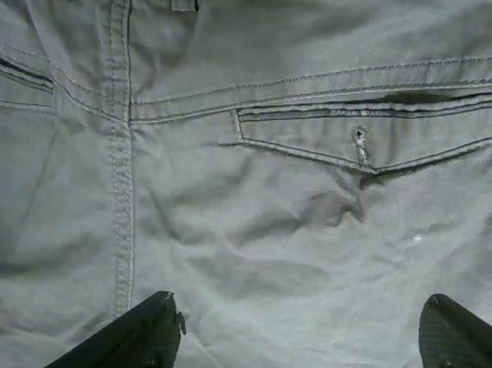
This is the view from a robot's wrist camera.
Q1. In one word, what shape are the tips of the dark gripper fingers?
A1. Rounded

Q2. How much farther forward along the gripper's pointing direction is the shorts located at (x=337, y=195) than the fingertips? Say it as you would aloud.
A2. One hundred three millimetres.

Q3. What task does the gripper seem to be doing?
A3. It seems to be handling a piece of clothing, perhaps to fold or arrange it.

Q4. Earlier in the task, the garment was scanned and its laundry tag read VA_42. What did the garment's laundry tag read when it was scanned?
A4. The laundry tag read VA_42.

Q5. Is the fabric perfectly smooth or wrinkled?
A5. Slightly wrinkled

